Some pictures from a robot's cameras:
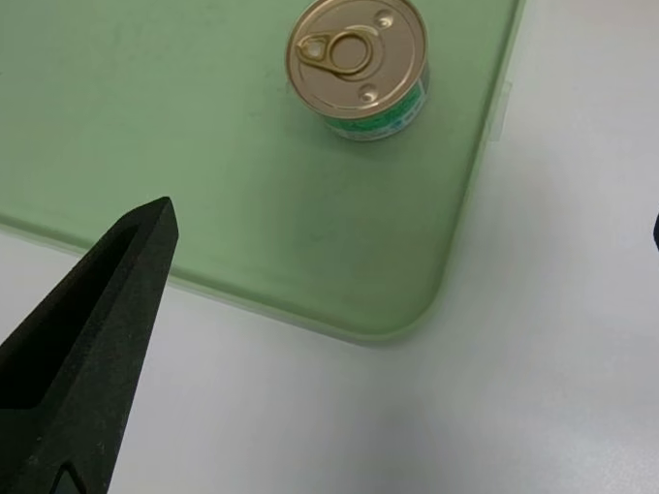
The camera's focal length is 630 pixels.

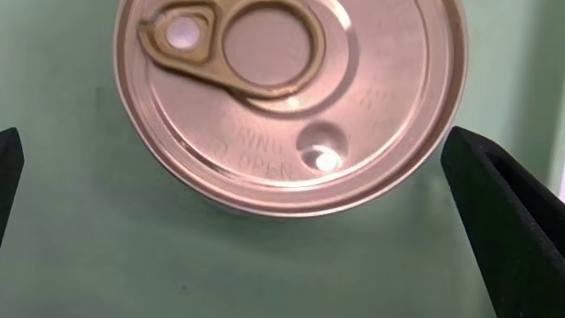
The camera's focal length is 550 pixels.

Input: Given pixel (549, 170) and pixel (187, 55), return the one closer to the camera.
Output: Pixel (187, 55)
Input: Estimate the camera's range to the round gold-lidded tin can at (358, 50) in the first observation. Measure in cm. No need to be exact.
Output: Approximately 29 centimeters
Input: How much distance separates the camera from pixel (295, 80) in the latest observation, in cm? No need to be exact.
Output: Approximately 11 centimeters
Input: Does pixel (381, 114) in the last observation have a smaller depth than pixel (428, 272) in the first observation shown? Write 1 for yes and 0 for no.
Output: 1
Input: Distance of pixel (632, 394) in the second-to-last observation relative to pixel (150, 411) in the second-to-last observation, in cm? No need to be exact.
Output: Approximately 23 centimeters
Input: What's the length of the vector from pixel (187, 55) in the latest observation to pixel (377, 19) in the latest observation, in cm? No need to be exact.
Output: Approximately 4 centimeters
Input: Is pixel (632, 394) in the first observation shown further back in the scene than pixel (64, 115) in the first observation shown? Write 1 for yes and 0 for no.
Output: 0
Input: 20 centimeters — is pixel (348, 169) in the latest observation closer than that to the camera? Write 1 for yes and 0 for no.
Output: 1
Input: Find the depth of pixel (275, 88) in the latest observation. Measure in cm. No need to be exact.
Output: Approximately 11 centimeters
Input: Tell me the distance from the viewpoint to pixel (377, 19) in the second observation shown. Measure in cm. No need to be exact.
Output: Approximately 11 centimeters
